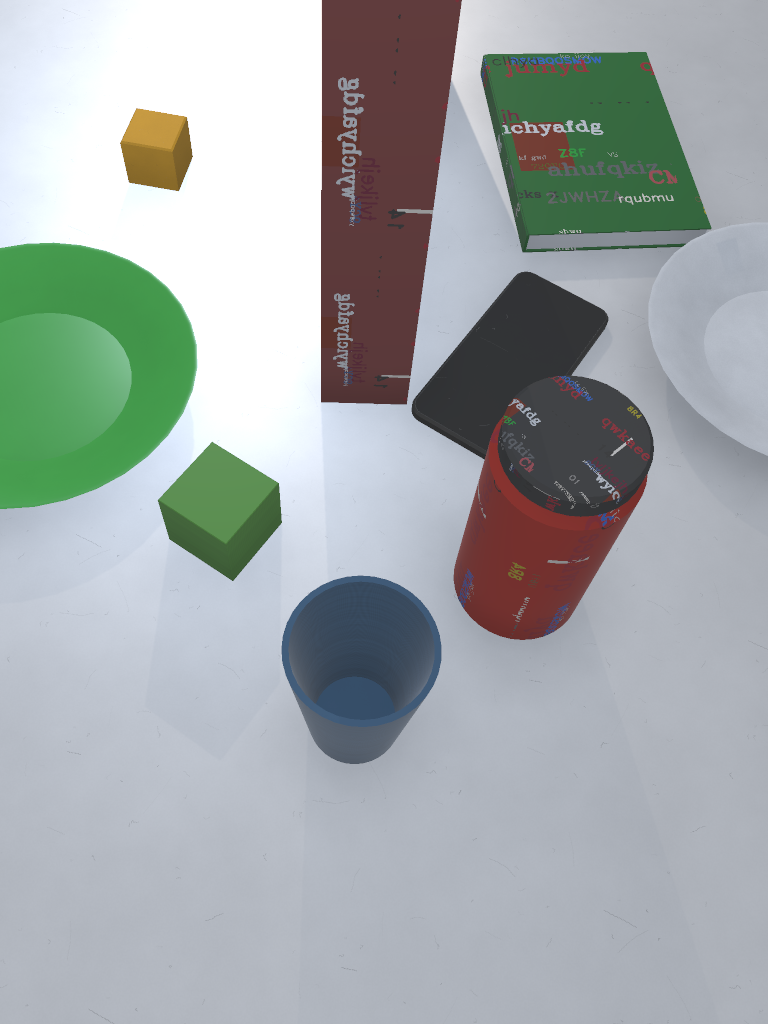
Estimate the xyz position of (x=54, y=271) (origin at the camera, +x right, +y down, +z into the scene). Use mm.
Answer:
(-210, -153, 605)

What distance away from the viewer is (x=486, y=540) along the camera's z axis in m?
0.447

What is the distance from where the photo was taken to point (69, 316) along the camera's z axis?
1.976 ft

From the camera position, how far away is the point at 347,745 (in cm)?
43.0

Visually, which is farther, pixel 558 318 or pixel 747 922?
pixel 558 318

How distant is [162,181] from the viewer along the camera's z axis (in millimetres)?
660

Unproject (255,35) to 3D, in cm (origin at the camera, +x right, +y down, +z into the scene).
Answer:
(-10.2, -38.0, 75.6)

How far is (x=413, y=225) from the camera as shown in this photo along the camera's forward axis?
1.506 feet

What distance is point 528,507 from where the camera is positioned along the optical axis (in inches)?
15.86

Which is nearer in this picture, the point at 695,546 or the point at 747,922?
the point at 747,922

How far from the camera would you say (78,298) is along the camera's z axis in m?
0.604

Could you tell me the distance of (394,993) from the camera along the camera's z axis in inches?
16.93

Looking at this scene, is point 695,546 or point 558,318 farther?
point 558,318

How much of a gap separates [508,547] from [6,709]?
0.877ft

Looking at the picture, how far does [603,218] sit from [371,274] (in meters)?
0.244

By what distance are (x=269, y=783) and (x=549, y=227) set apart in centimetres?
41.0

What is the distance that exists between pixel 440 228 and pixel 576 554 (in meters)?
0.329
